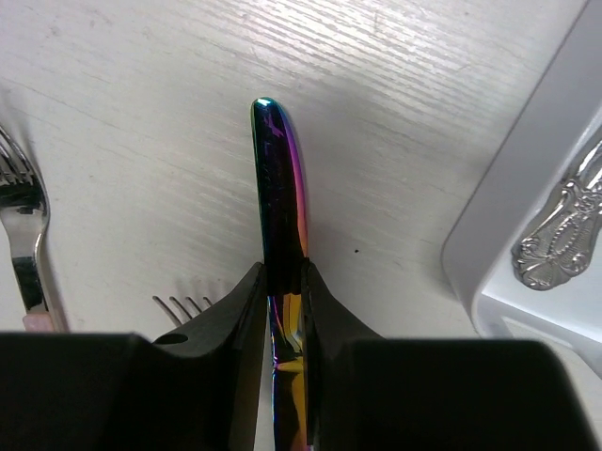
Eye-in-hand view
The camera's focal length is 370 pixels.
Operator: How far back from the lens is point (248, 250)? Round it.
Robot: Its depth is about 15 cm.
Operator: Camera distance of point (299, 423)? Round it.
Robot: It's 16 cm away.
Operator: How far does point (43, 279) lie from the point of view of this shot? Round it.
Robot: It's 16 cm away.
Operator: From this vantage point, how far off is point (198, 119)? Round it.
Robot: I'd estimate 13 cm.
